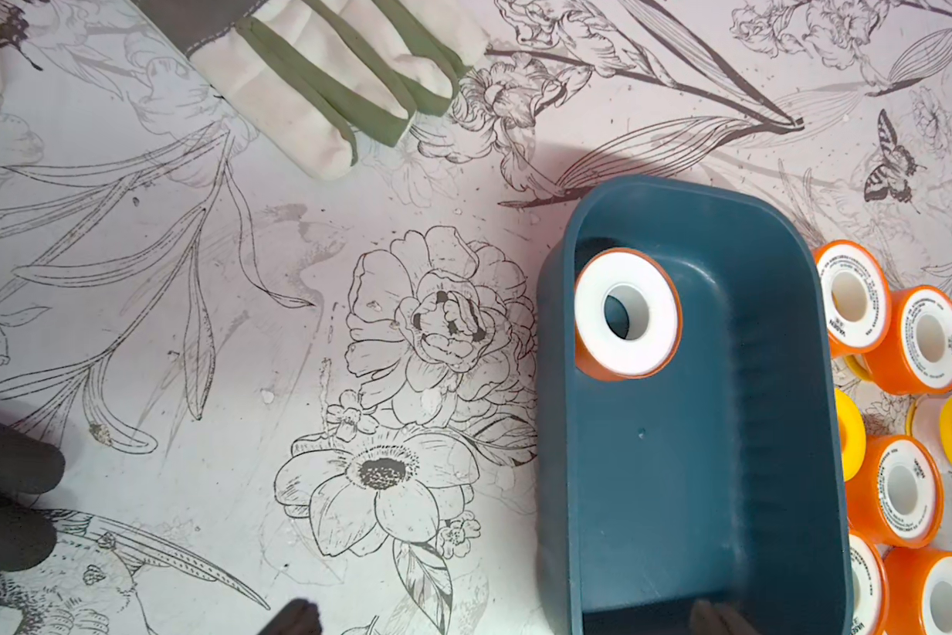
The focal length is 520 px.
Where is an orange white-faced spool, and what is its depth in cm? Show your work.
Position in the image: (919, 361)
Edge pixels: (897, 394), (947, 298)
Size in pixels = sqrt((947 - 897)^2 + (394 - 298)^2) = 108 px
True size ≈ 7.4 cm
Distance from the camera = focal length * true size / size in pixels = 520 * 7.4 / 108 = 35.6 cm
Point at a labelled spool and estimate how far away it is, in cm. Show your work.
Position in the image: (626, 286)
Edge pixels: (625, 248), (630, 379)
Size in pixels = sqrt((630 - 625)^2 + (379 - 248)^2) = 131 px
True size ≈ 7.1 cm
Distance from the camera = focal length * true size / size in pixels = 520 * 7.1 / 131 = 28.2 cm
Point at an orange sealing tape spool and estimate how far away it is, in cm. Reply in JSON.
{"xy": [935, 609], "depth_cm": 36.9}
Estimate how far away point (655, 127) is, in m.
0.362
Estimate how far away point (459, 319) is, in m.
0.294
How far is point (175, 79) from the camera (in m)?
0.264
